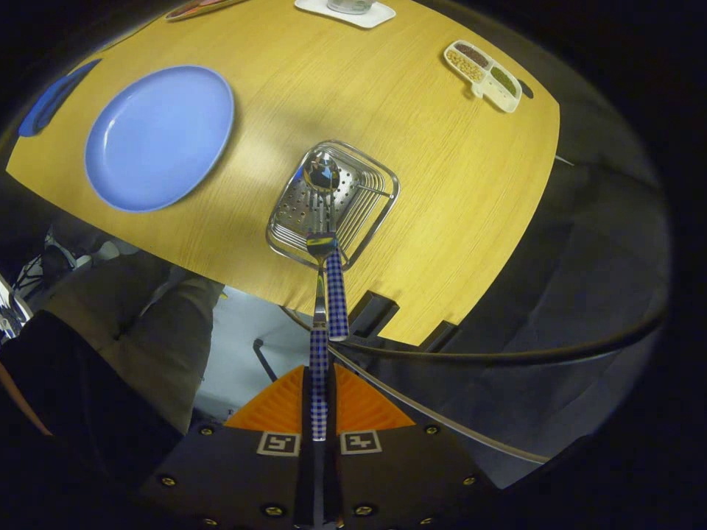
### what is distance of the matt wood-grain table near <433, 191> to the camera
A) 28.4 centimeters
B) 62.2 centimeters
A

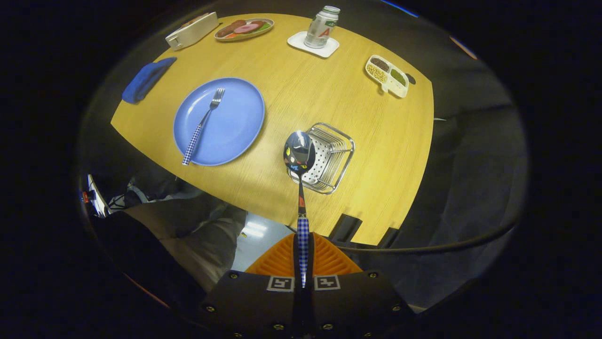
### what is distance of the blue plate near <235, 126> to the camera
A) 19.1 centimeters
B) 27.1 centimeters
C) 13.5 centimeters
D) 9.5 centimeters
B

